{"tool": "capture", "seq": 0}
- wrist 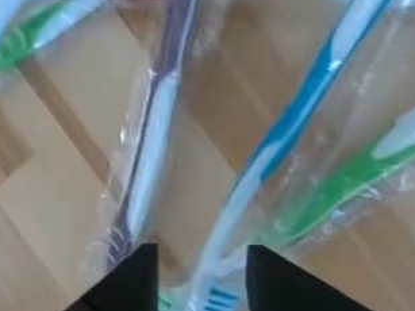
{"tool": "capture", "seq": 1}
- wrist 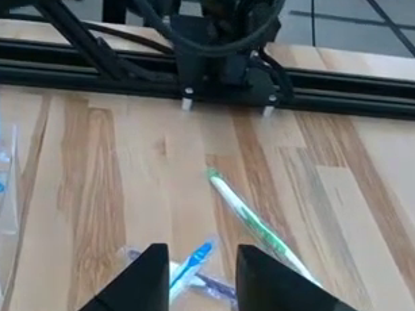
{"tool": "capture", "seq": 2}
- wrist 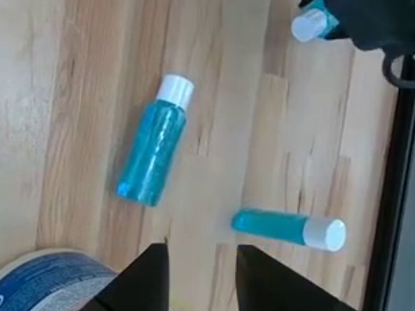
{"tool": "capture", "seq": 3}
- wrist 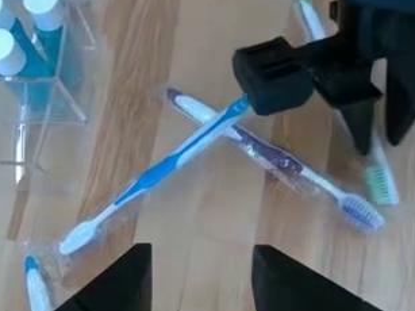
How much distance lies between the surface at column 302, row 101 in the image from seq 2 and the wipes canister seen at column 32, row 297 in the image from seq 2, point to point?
Estimated: 30 cm.
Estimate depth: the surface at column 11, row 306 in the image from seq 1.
It's about 32 cm away.
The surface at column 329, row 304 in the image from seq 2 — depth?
The depth is 7 cm.
